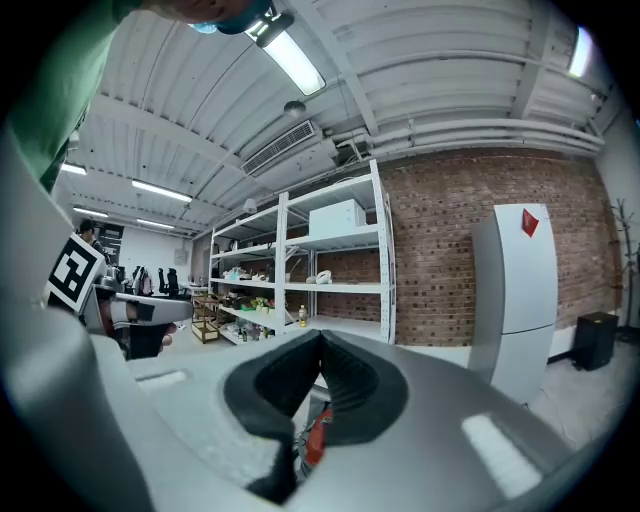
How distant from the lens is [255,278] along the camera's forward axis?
69.36 inches

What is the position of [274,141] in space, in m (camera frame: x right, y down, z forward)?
(-0.554, -1.366, 1.488)

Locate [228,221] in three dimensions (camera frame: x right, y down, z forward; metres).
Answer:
(-2.420, -0.924, 3.524)

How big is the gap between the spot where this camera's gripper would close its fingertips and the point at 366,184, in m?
1.265

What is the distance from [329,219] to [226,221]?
3426 mm

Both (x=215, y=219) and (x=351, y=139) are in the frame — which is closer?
(x=351, y=139)

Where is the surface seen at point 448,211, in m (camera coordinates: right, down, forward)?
(1.294, -0.463, 1.235)

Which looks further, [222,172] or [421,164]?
[222,172]

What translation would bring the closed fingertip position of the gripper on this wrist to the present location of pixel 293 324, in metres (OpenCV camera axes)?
(-0.272, 0.626, 1.319)

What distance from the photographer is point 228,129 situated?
138.3cm

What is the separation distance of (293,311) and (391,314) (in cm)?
131.2

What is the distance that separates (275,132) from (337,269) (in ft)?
6.292

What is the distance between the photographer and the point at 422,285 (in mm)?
1322

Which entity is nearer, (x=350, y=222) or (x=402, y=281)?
(x=350, y=222)

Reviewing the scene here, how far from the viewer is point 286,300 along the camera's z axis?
7.143ft

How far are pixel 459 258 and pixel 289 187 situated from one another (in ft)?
7.745

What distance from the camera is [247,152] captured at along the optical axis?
1.842 metres

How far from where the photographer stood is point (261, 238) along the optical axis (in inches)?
101.57

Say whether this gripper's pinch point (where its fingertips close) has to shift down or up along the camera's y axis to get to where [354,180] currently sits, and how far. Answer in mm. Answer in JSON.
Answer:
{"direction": "up", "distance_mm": 656}

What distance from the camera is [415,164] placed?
1431mm

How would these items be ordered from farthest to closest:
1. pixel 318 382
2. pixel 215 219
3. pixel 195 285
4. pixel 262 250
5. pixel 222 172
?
1. pixel 215 219
2. pixel 195 285
3. pixel 222 172
4. pixel 262 250
5. pixel 318 382

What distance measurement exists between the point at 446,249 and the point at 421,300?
1.843ft

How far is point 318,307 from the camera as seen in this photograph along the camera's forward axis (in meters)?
1.899

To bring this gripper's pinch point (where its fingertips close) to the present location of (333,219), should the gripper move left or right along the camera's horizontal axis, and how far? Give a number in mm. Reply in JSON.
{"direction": "right", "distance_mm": 107}

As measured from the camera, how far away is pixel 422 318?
4.193ft

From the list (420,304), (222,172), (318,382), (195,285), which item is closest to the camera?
(318,382)

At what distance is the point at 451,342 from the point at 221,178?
4118 millimetres
